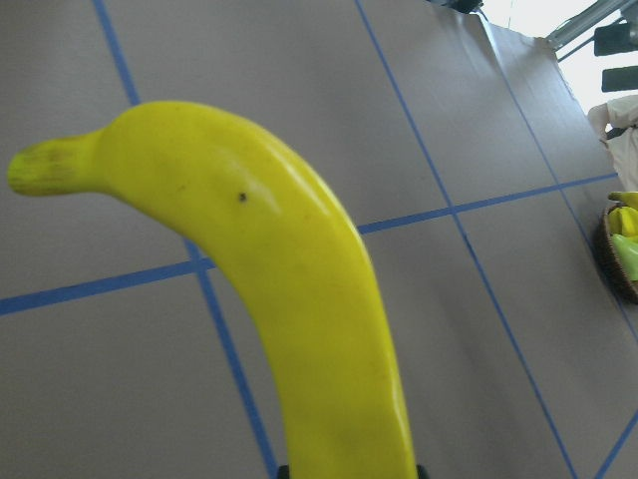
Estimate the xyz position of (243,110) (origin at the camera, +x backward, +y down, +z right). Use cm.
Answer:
(-47.5, -13.5, -7.7)

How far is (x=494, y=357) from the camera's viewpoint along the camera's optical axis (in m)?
0.58

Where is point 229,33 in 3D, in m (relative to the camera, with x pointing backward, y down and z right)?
(-0.504, -0.226, -0.097)

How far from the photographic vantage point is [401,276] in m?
0.53

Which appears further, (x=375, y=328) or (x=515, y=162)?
(x=515, y=162)

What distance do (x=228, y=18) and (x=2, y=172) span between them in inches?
11.95

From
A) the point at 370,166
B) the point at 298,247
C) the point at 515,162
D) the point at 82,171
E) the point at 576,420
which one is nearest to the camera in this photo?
the point at 298,247

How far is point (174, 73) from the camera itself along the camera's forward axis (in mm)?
438

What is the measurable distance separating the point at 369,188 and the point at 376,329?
44.2cm

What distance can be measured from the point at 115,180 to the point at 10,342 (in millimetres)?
212

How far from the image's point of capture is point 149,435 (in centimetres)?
31.2

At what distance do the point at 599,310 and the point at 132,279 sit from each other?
79.1cm

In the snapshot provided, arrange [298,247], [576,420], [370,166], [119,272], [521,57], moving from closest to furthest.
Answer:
[298,247] → [119,272] → [370,166] → [576,420] → [521,57]

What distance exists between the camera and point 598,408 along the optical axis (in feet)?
2.24

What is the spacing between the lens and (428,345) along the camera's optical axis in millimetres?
511

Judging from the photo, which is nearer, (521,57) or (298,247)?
(298,247)

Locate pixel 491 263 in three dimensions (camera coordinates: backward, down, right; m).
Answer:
(-0.654, 0.032, 0.244)

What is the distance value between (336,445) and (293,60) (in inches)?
20.18

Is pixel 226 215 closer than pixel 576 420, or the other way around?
pixel 226 215

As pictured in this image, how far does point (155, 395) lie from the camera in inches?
12.74

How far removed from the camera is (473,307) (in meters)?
0.59

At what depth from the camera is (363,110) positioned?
0.60m

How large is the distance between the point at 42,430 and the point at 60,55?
0.935ft
